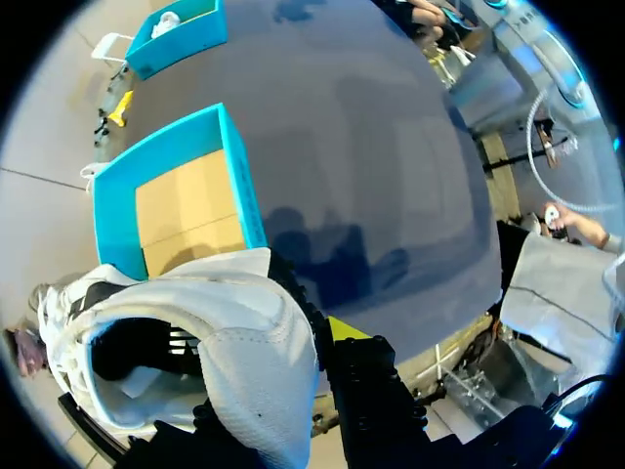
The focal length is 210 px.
Estimate depth: point (454, 220). Answer in a sentence. Answer: That's 0.424m.
What depth does the camera see point (354, 201) at? Tell me briefly. Answer: 0.398m from the camera.
Give the depth of point (473, 324) relative to the camera. Tell me briefly. Answer: About 1.303m from the camera.
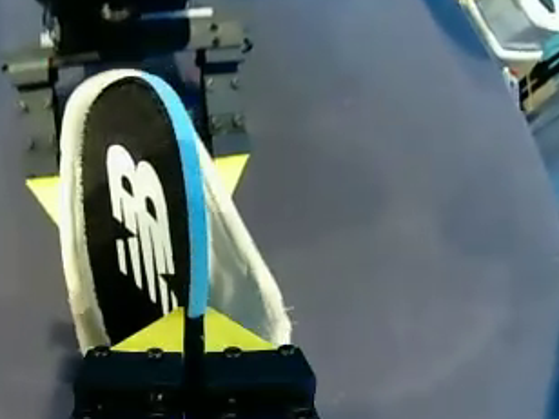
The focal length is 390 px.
Estimate depth: point (411, 336). Answer in a sentence. Answer: That's 0.263m.
What depth does the camera see point (55, 144) at? Tell me briefly. Answer: 0.169m from the camera.
Give the depth of point (500, 19) relative to the camera. Tell me briefly. Answer: About 1.192m from the camera.
